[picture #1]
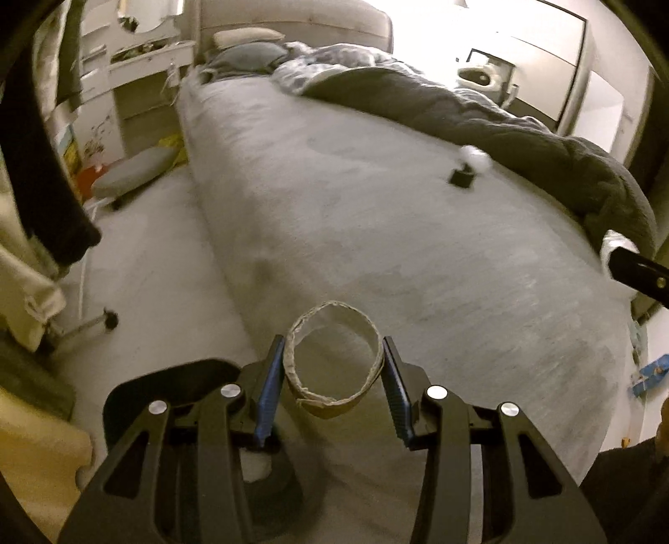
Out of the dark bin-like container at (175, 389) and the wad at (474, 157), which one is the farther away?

wad

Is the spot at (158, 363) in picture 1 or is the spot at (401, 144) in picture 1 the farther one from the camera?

spot at (158, 363) in picture 1

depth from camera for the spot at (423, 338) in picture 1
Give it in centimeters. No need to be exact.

15

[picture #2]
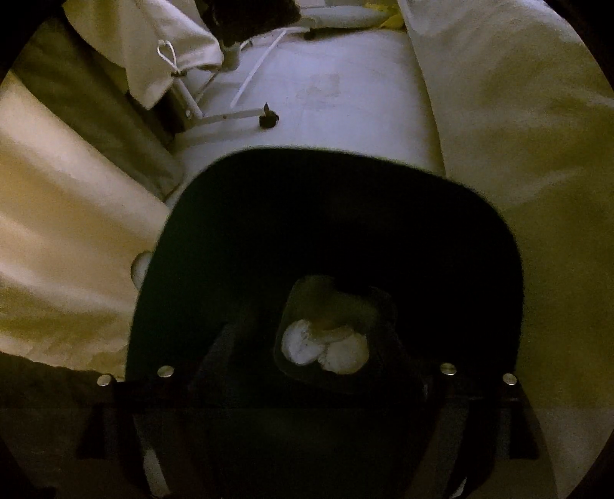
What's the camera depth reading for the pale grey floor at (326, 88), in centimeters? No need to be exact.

54

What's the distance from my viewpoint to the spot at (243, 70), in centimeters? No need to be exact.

60

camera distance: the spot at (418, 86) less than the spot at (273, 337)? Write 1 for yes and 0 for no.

0

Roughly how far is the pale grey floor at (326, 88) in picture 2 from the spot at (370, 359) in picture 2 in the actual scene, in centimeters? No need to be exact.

67

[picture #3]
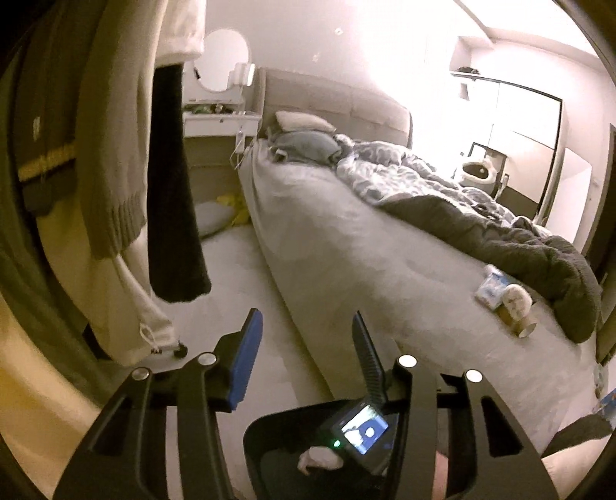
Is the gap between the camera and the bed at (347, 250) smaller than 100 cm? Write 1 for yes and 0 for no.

1

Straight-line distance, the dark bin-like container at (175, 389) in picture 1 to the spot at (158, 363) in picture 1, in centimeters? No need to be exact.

34

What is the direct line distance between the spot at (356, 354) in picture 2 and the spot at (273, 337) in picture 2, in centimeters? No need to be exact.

13

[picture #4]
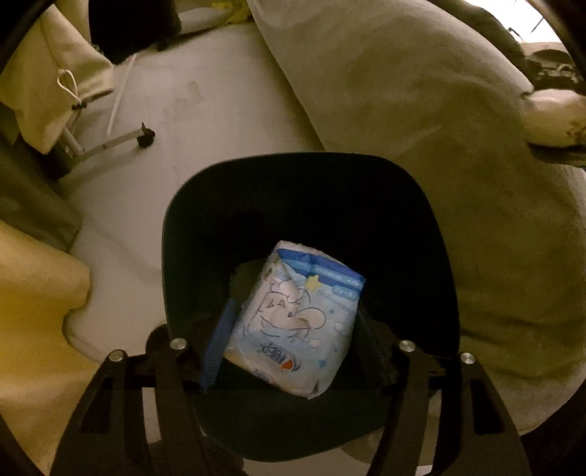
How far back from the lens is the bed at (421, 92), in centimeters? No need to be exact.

18

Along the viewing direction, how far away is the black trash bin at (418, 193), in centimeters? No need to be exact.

18

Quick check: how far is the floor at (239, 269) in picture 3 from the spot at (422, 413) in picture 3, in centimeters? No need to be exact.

105

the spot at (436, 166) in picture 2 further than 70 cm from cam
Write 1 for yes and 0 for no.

0

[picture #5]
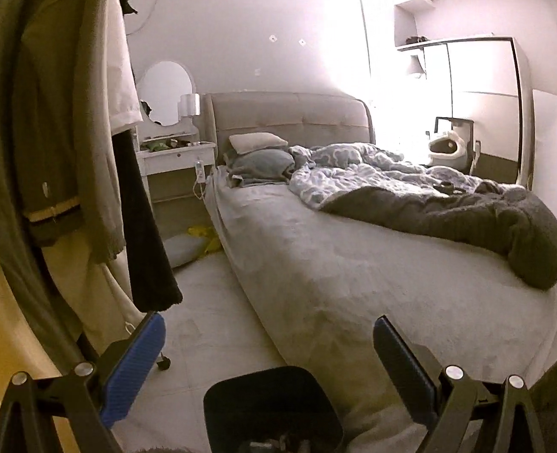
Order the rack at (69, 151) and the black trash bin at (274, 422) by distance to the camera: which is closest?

rack

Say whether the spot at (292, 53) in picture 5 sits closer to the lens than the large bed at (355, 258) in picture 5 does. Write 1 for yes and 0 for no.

0

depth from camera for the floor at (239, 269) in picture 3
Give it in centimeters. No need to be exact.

105

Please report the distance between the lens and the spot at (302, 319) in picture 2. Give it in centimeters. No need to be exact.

34

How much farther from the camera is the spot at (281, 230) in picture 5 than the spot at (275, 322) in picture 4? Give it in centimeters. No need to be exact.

68

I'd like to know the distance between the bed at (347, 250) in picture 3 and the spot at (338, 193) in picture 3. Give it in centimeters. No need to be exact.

32

